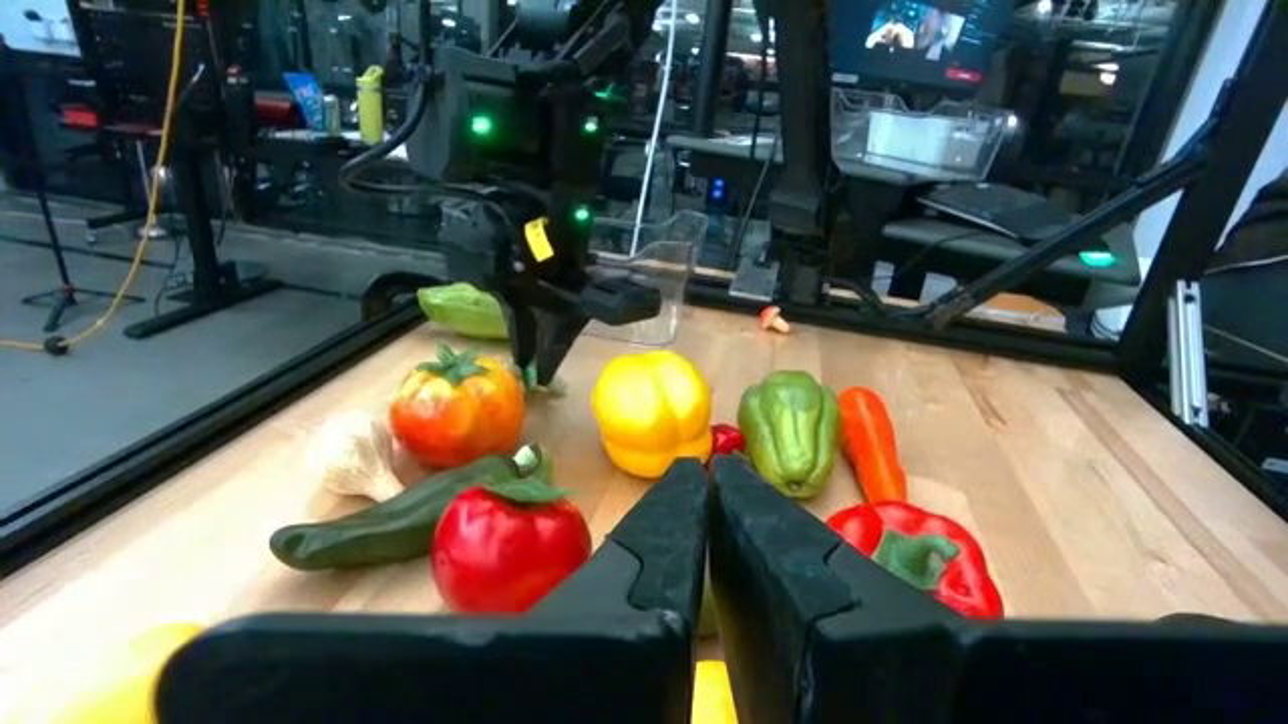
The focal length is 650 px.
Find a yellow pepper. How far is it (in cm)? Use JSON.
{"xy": [651, 399], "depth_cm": 40.7}
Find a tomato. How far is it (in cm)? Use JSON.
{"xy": [457, 401], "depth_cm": 39.1}
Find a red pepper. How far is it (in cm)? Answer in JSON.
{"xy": [910, 539], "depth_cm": 26.7}
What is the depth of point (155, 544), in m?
0.330
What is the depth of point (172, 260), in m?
3.197
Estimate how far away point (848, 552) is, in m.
0.069
